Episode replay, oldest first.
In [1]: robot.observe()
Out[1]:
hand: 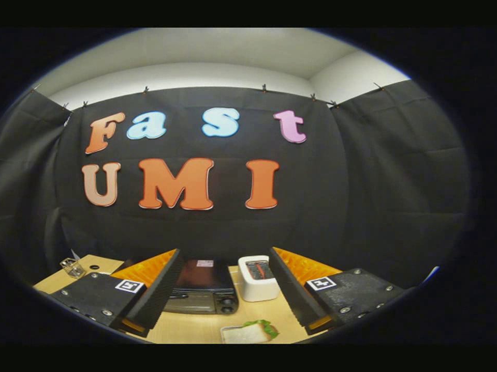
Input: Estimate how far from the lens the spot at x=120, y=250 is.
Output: Around 0.584 meters.
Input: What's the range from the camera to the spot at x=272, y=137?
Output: Its depth is about 0.753 meters.
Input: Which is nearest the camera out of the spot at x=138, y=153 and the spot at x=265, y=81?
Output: The spot at x=138, y=153 is closest.
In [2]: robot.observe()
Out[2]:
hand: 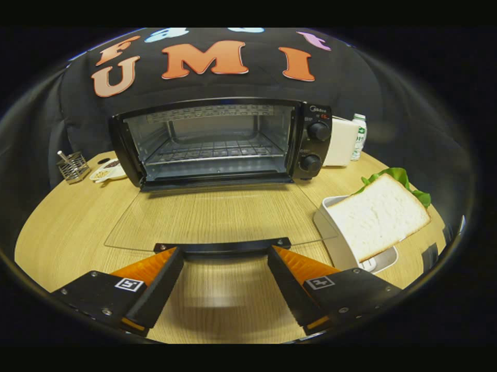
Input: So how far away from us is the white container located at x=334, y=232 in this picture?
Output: I'd estimate 0.184 meters.
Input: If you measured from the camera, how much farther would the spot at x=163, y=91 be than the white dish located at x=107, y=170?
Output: 0.119 meters.
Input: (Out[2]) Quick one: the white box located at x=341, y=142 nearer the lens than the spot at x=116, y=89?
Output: yes
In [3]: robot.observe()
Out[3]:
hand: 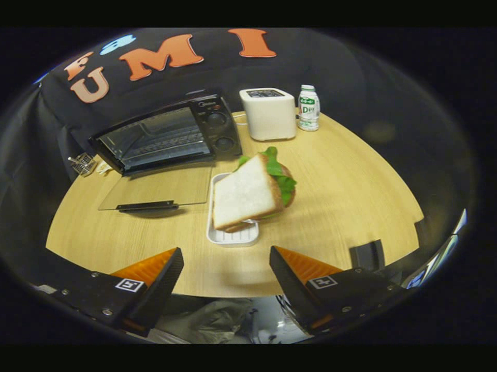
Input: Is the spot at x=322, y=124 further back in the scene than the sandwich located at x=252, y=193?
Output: yes
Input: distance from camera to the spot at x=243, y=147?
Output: The spot at x=243, y=147 sits about 0.430 meters away.
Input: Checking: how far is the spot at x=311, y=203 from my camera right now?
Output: I'd estimate 0.295 meters.
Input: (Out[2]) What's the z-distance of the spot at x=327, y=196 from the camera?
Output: I'd estimate 0.306 meters.
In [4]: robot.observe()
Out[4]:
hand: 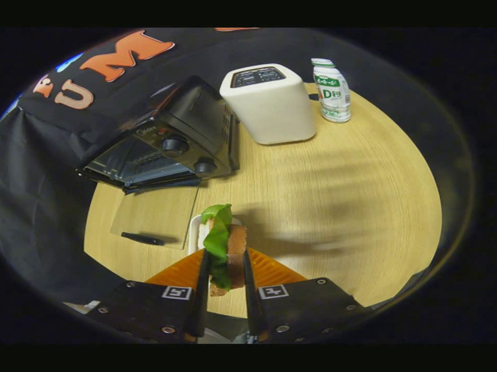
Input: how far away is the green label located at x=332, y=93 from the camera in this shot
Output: It's about 0.237 meters away.
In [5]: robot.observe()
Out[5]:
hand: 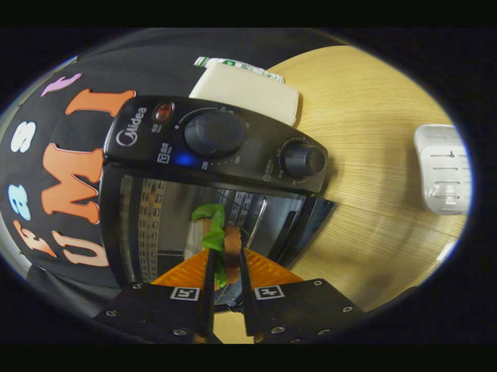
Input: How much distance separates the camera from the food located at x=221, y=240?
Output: Around 0.139 meters.
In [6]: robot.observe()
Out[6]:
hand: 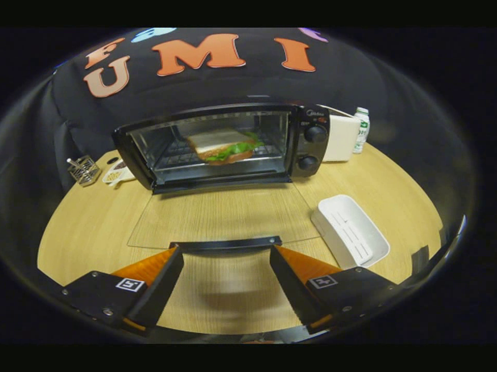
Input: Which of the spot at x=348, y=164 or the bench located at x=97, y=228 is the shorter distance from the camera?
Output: The bench located at x=97, y=228, it seems.
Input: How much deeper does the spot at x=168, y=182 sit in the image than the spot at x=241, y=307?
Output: 0.155 meters behind.
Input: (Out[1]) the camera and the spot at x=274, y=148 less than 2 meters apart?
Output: yes
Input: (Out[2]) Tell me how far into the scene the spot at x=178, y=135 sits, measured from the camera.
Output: Maybe 0.414 meters.
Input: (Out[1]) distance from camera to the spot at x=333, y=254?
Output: Roughly 0.820 meters.
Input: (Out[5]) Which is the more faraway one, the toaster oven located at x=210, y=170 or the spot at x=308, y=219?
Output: The spot at x=308, y=219 lies farther out.
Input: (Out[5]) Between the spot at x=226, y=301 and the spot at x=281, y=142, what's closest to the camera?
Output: Going with the spot at x=281, y=142.
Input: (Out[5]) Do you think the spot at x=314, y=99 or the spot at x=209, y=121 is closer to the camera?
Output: It's the spot at x=209, y=121.
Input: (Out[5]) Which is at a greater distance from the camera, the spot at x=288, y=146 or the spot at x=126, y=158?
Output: The spot at x=288, y=146 is further.
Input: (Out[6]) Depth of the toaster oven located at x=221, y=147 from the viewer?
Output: I'd say 0.277 meters.
